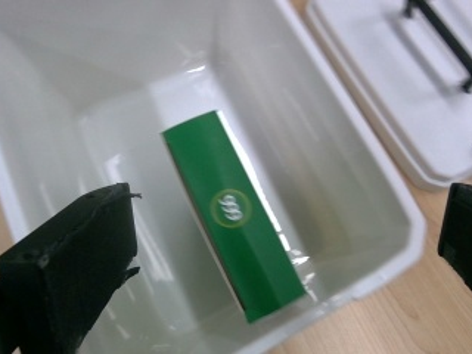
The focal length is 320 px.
Q: How long is the green box physically, in cm? Just the number.
A: 9.0
Q: Tell me the width of the green box in the real world. (Unit: cm) Just the number.
A: 2.6
